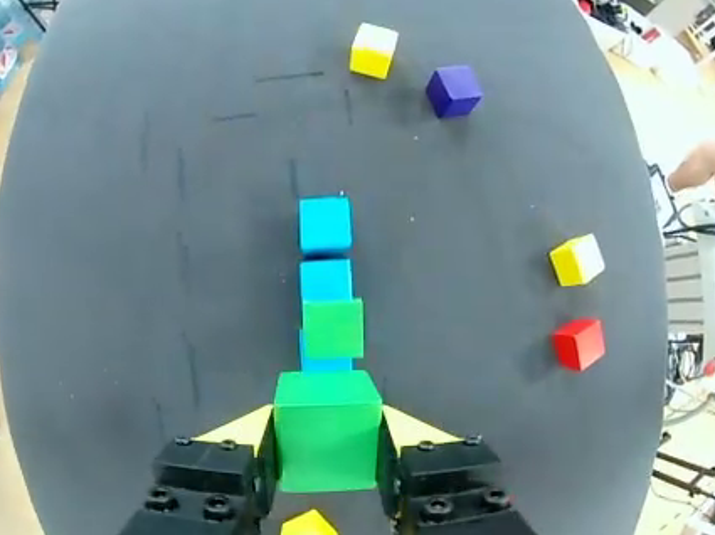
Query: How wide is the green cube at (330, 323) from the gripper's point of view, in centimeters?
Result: 3.0 cm
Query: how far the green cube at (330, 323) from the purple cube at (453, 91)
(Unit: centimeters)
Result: 18.8 cm
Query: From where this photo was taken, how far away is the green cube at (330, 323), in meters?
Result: 0.177 m
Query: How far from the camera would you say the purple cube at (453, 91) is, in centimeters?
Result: 22.1 cm
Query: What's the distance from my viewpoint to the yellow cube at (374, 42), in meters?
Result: 0.222 m
